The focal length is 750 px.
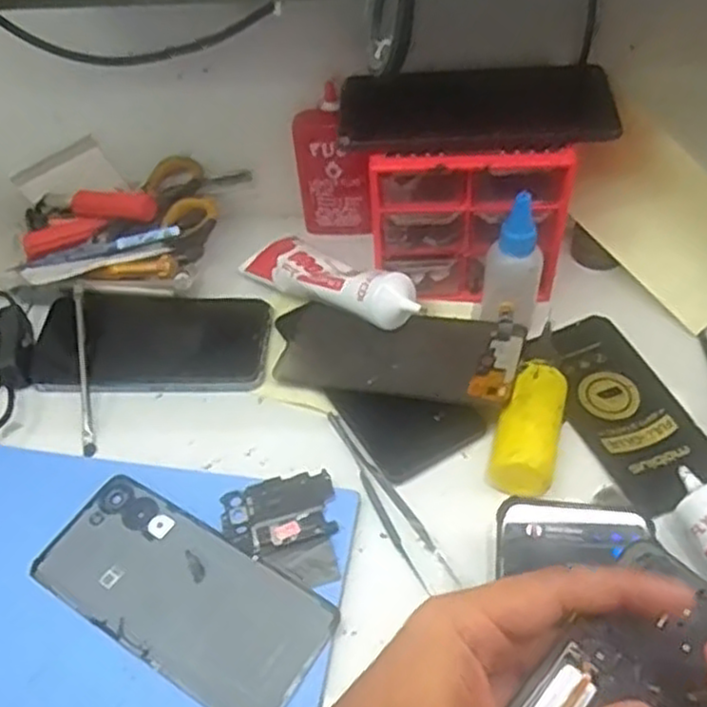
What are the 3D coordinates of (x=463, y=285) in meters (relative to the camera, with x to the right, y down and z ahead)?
(0.077, -0.048, 0.533)

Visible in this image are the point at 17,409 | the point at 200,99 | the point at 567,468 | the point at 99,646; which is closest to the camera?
the point at 99,646

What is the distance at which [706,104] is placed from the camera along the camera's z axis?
0.53 metres

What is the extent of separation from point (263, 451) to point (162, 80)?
26.6 cm

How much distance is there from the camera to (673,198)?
0.49m

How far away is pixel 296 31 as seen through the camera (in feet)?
1.73

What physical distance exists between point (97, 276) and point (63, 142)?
124mm

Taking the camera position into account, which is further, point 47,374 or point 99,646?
point 47,374

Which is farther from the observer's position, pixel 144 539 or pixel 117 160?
pixel 117 160

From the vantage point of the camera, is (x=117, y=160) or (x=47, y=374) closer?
(x=47, y=374)

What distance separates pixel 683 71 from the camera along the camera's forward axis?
0.51 m

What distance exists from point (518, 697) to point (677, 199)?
1.124 feet

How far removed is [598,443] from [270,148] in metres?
0.32

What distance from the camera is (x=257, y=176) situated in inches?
22.72

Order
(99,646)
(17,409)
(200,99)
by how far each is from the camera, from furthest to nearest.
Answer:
(200,99), (17,409), (99,646)

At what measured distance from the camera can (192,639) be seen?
0.38 m

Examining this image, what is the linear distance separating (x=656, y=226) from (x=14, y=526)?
17.59 inches

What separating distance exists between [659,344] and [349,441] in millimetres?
220

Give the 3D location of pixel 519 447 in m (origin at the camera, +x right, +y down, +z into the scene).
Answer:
(0.092, 0.052, 0.416)

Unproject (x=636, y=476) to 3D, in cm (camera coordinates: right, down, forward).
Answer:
(16.5, 7.2, 44.0)

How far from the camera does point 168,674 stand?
0.37 m

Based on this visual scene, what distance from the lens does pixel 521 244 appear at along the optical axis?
1.496 feet

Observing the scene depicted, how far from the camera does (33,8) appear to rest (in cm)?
36.6
